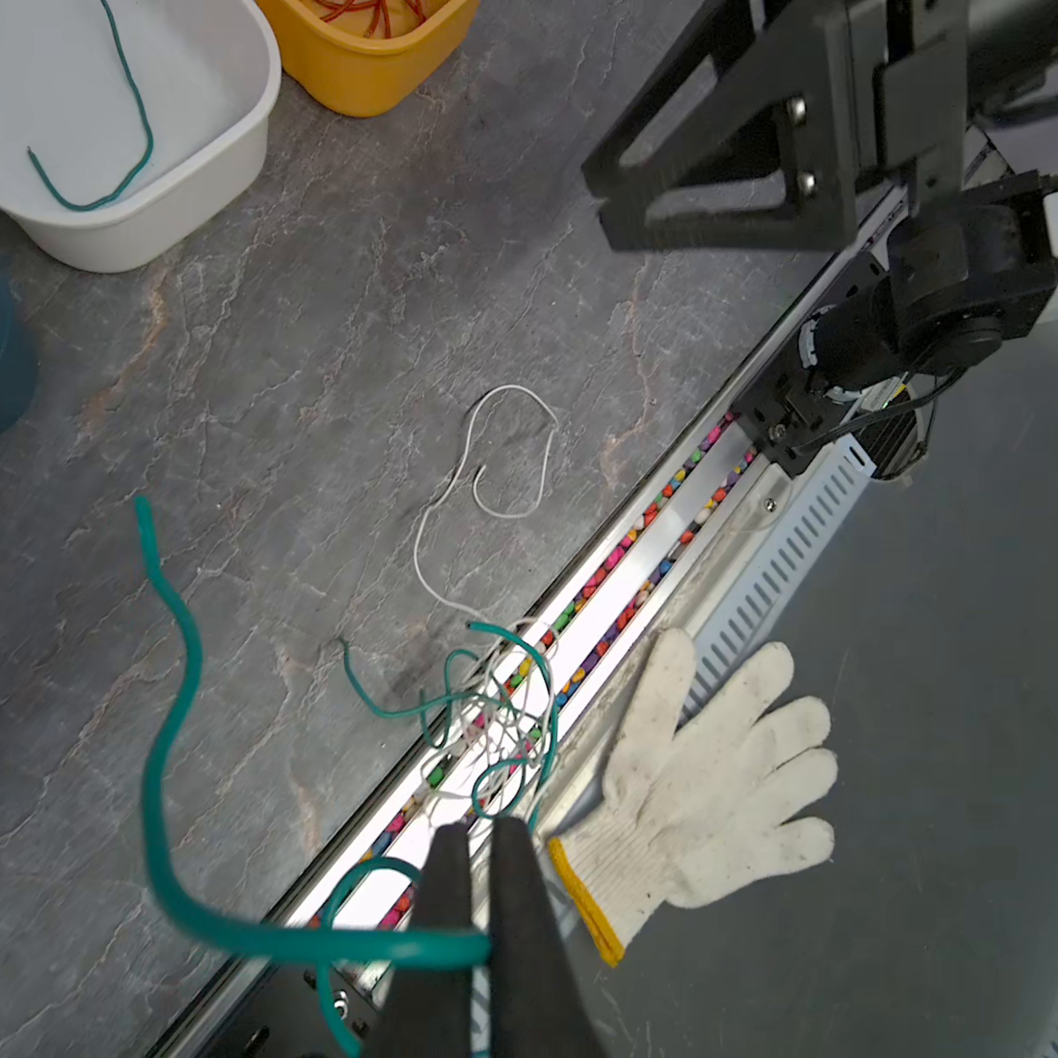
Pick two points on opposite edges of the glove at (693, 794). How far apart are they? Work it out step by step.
Real size ≈ 13.3 cm
Endpoints: (639, 684), (740, 887)
Apparent size = √((740 − 639)² + (887 − 684)²) = 227 px
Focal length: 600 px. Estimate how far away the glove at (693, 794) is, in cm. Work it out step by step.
Distance = focal length × real size ÷ apparent size = 600 × 13.3 ÷ 227 = 35.2 cm
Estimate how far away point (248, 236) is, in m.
0.354
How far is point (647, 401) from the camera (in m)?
0.413
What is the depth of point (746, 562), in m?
0.417
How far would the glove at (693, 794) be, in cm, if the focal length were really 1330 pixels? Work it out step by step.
Distance = focal length × real size ÷ apparent size = 1330 × 13.3 ÷ 227 = 77.9 cm
